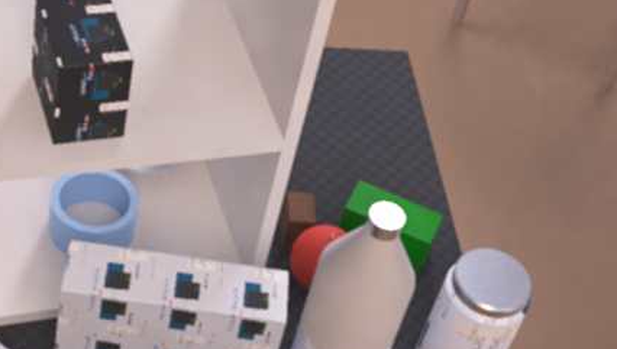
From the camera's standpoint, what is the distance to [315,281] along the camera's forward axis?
1189 mm

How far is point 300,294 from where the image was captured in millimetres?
1453

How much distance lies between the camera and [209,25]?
1.367 metres

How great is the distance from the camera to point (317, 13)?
1.159 metres

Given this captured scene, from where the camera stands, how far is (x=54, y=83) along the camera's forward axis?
1170 millimetres

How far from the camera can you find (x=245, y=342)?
125.4 centimetres

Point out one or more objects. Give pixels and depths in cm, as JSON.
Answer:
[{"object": "bottle", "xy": [346, 330], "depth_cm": 117.8}, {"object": "jar", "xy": [475, 314], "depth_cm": 130.4}]

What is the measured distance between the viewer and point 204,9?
4.538ft

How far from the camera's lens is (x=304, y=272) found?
1.421 metres

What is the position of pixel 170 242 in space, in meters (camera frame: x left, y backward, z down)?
(0.151, -1.448, 0.074)
